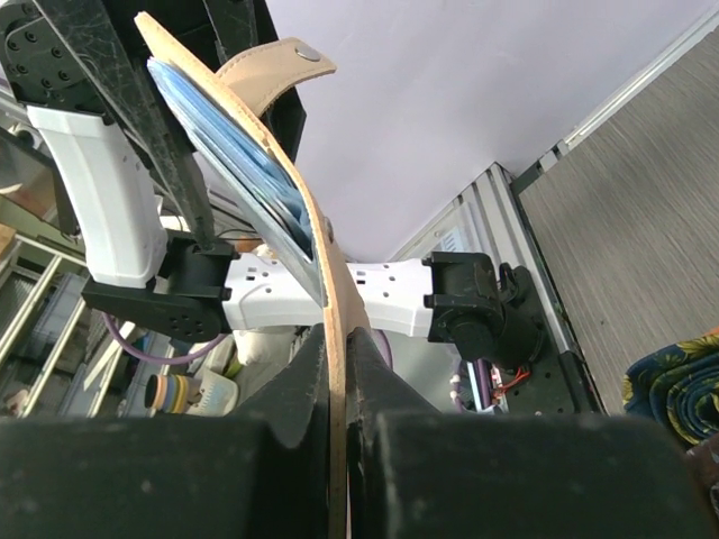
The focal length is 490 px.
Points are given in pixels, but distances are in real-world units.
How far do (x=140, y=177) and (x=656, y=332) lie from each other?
0.444 metres

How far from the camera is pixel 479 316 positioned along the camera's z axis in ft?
1.455

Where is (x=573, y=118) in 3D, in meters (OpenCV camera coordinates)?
(0.299, -0.211, 0.685)

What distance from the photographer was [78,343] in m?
3.678

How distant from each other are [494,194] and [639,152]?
0.681 ft

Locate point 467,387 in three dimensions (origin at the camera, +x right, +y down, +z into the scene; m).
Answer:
(0.127, 0.140, 0.573)

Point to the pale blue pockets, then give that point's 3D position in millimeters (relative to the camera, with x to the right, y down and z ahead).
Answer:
(226,135), at (-34, -35, 124)

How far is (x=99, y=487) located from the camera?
0.100ft

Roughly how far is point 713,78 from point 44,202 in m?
0.812

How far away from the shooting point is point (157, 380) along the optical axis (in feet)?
10.983

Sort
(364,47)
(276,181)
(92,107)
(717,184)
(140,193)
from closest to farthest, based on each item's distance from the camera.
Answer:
(276,181), (92,107), (140,193), (717,184), (364,47)

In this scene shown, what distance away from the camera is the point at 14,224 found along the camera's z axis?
12.158 feet

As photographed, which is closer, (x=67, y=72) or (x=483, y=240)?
(x=67, y=72)

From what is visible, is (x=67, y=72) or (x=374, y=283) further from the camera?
(x=374, y=283)

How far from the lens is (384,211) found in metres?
0.798

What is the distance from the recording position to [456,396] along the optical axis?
1.881 feet

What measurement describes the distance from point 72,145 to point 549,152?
1.893ft

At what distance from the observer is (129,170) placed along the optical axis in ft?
1.142
